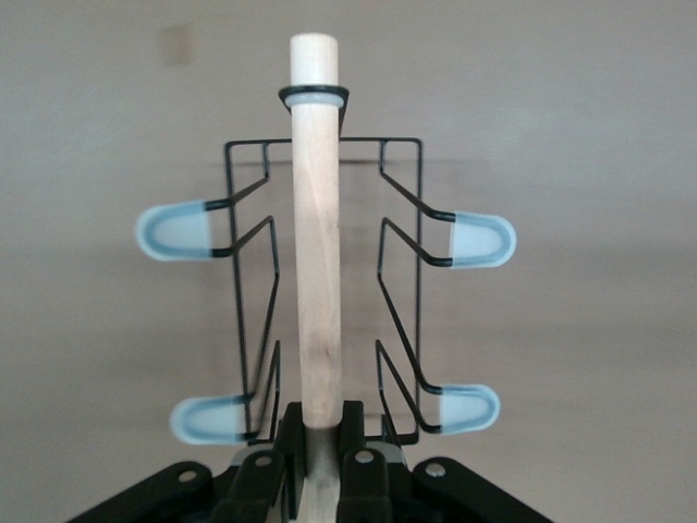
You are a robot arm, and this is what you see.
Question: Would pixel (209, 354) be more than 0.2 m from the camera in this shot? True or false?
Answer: True.

